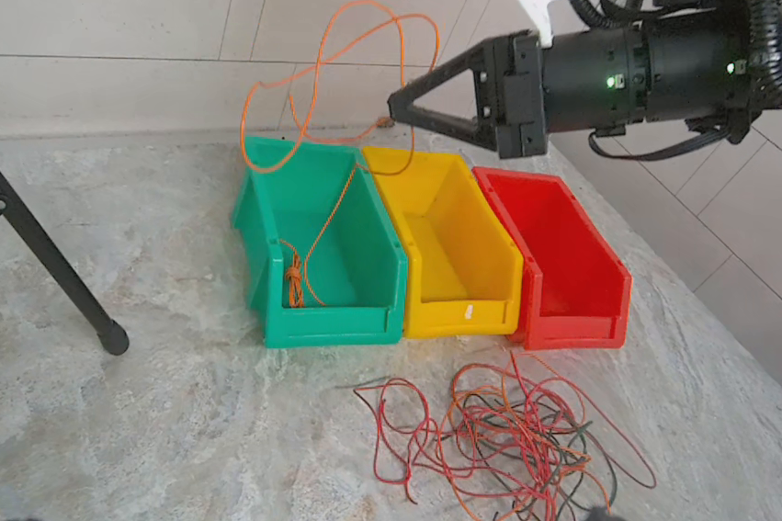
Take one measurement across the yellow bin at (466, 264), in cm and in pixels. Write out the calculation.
Real size ~ 18.7 cm
Edges: (430, 153), (472, 334)
Size in pixels = sqrt((472 - 430)**2 + (334 - 153)**2) = 186 px
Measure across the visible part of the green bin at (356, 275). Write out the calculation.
Real size ~ 18.1 cm
Edges: (302, 146), (339, 344)
Size in pixels = sqrt((339 - 302)**2 + (344 - 146)**2) = 201 px
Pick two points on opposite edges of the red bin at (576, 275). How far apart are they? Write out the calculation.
Real size ~ 18.1 cm
Edges: (541, 174), (580, 347)
Size in pixels = sqrt((580 - 541)**2 + (347 - 174)**2) = 177 px
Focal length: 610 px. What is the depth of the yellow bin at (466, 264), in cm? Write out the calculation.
Distance = focal length * real size / size in pixels = 610 * 18.7 / 186 = 61.3 cm
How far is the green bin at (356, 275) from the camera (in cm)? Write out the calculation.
Distance = focal length * real size / size in pixels = 610 * 18.1 / 201 = 54.9 cm
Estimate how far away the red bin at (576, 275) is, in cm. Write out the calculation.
Distance = focal length * real size / size in pixels = 610 * 18.1 / 177 = 62.4 cm
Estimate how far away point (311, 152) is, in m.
0.585
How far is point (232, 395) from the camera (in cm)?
46.2
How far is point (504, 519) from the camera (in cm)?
46.2
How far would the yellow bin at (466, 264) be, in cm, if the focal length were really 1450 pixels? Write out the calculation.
Distance = focal length * real size / size in pixels = 1450 * 18.7 / 186 = 145.8 cm
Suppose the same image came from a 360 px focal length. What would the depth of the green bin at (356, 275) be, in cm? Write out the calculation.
Distance = focal length * real size / size in pixels = 360 * 18.1 / 201 = 32.4 cm
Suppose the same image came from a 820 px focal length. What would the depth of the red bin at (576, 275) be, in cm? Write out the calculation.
Distance = focal length * real size / size in pixels = 820 * 18.1 / 177 = 83.9 cm
